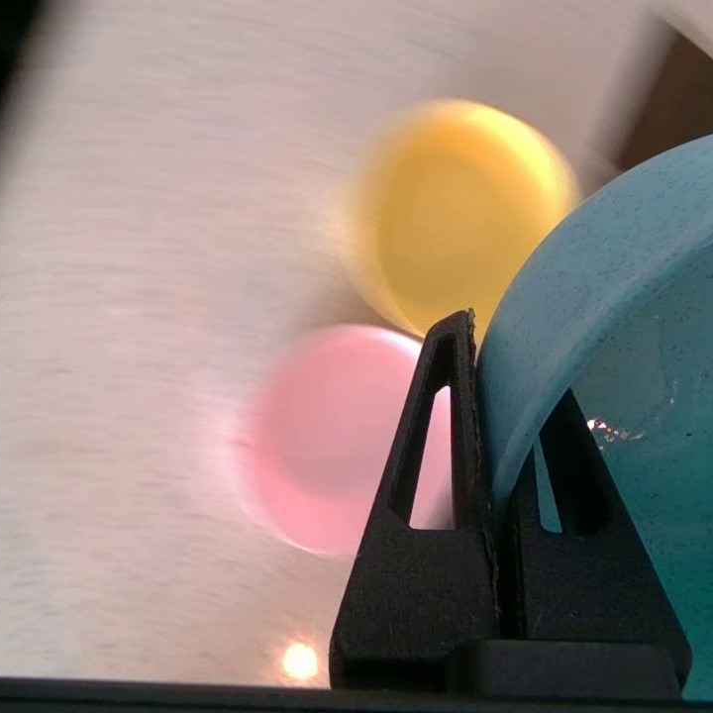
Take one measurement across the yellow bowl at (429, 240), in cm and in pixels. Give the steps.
Real span ≈ 11.9 cm
Opposite edges: (379, 311), (517, 119)
Span in the image = √((517 − 379)² + (311 − 119)²) = 236 px
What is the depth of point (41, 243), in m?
0.295
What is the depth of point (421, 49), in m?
0.347
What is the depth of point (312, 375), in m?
0.318
